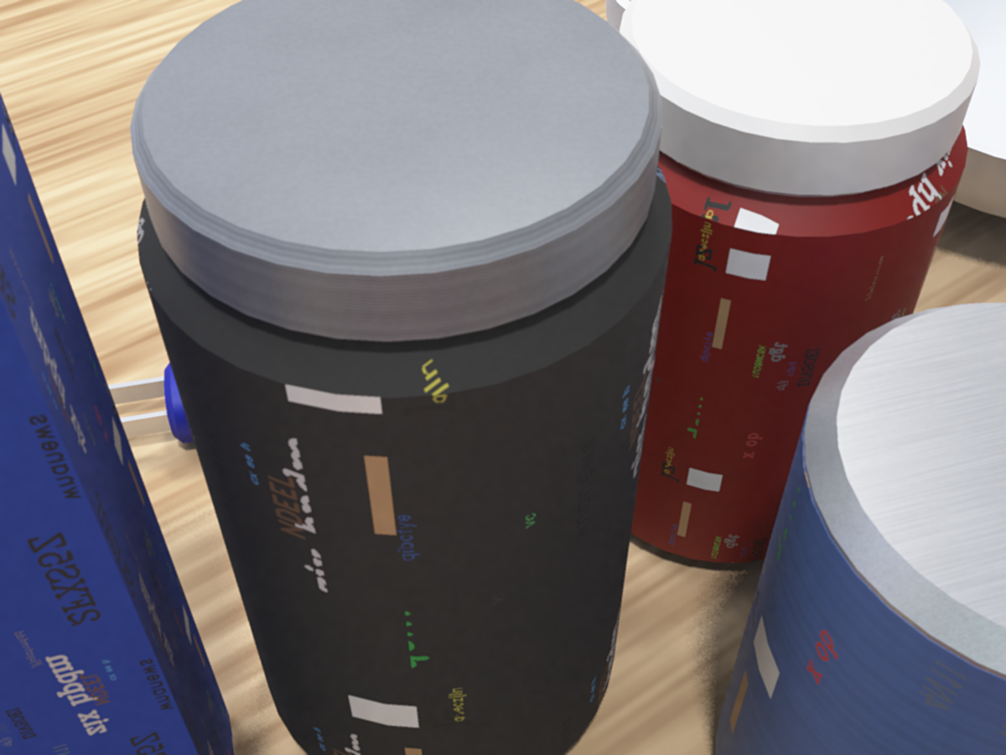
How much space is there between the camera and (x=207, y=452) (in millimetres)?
181

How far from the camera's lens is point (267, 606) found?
0.669 ft

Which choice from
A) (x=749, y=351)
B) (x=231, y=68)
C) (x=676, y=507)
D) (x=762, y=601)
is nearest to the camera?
(x=231, y=68)

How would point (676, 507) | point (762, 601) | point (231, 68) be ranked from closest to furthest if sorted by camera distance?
point (231, 68) < point (762, 601) < point (676, 507)

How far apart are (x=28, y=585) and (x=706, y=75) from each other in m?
0.137

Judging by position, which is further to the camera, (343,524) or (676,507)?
(676,507)

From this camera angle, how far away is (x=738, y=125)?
19.7cm

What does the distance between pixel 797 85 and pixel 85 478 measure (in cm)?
13.5

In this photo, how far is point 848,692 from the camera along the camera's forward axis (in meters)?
0.175

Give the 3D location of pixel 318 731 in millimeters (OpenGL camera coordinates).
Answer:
(-37, -70, -231)

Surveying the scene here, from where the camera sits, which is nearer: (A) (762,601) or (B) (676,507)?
(A) (762,601)

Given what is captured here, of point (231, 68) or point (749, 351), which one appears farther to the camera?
point (749, 351)

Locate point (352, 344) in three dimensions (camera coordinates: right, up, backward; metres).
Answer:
(-0.019, 0.004, -0.149)

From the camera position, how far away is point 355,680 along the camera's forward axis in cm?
20.6

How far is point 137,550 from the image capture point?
0.171 metres

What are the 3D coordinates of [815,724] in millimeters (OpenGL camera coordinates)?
(50, -56, -188)

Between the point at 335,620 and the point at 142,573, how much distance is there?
0.114 ft

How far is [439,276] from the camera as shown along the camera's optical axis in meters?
0.139

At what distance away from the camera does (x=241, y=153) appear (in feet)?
0.495

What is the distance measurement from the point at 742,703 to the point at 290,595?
88 mm

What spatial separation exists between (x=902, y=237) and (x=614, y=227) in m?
0.085

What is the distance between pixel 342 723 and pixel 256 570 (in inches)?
1.69

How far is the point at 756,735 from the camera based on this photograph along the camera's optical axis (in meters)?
0.212
